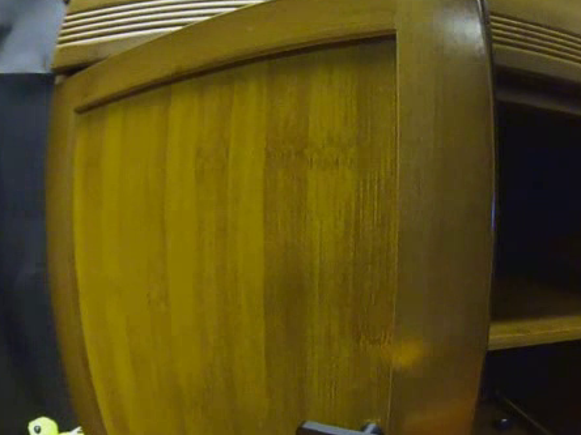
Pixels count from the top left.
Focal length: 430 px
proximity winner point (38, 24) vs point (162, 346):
point (162, 346)
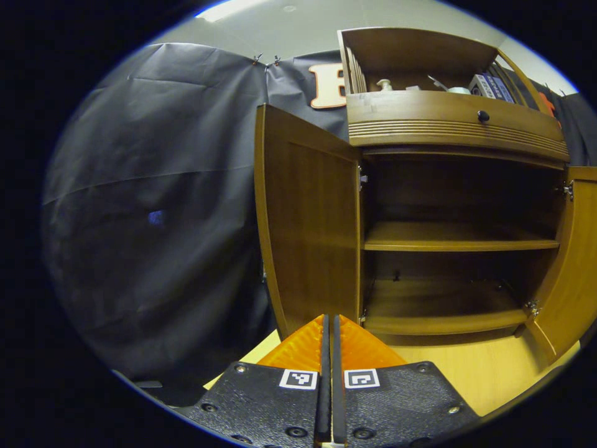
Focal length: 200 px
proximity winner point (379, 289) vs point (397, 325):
point (397, 325)
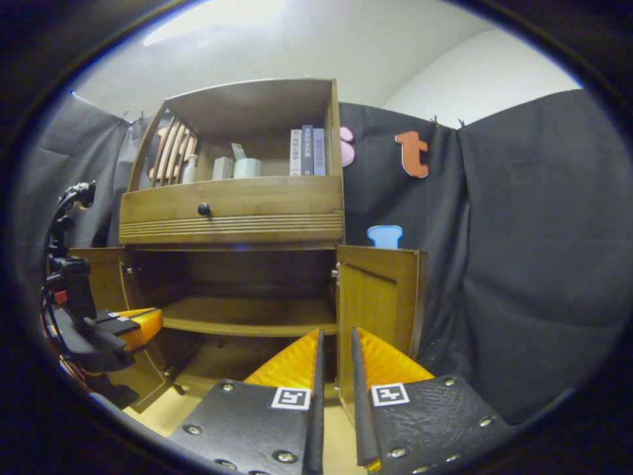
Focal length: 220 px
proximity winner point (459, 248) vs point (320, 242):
point (320, 242)
